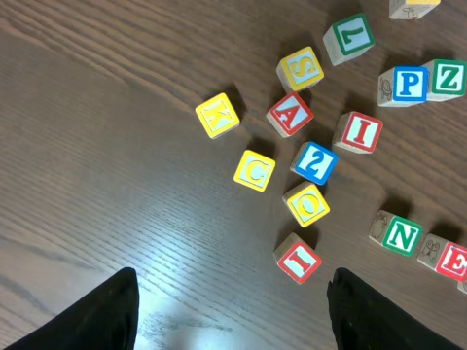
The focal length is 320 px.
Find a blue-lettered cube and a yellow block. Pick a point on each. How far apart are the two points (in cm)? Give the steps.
Blue-lettered cube: at (316, 159), depth ≈ 27.7 cm
Yellow block: at (216, 113), depth ≈ 27.5 cm
Difference across the image ≈ 9.7 cm
Depth difference = 27.7 − 27.5 = 0.2 cm
Total distance = √(difference across the image² + depth difference²) = √(9.7² + 0.2²) = 9.7 cm
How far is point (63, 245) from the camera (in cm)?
31.6
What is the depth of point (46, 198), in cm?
31.3
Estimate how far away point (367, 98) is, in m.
0.302
